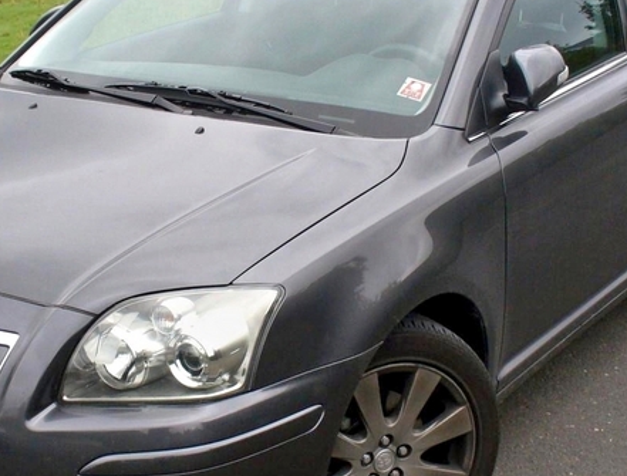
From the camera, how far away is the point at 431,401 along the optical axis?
3078mm

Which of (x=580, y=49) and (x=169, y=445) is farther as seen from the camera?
(x=580, y=49)

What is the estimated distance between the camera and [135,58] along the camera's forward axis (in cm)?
381

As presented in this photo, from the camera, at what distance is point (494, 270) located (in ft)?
10.7

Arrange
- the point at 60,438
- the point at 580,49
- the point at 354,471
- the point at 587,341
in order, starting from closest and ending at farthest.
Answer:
the point at 60,438 → the point at 354,471 → the point at 580,49 → the point at 587,341

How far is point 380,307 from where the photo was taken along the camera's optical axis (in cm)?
277

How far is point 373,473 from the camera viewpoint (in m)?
2.92

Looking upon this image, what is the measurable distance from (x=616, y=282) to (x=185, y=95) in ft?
5.51

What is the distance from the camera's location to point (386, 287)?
280cm

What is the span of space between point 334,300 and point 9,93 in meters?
1.63

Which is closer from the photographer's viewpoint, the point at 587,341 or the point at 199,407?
the point at 199,407

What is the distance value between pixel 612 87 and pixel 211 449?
2.13 m

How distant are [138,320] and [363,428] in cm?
69

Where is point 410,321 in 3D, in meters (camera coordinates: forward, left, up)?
(2.97, -0.25, -0.21)

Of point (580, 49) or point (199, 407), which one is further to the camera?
point (580, 49)

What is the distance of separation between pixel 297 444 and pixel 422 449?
0.53 meters

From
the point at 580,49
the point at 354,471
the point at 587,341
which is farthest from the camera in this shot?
the point at 587,341

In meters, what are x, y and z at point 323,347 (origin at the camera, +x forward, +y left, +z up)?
(2.64, -0.02, -0.25)

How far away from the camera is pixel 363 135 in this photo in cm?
321

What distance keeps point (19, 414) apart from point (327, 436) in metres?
0.71

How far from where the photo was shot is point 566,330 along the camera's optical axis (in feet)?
12.5

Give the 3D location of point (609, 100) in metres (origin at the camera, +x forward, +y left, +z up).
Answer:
(3.87, -0.97, 0.45)

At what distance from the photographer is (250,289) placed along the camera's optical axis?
2.57 m
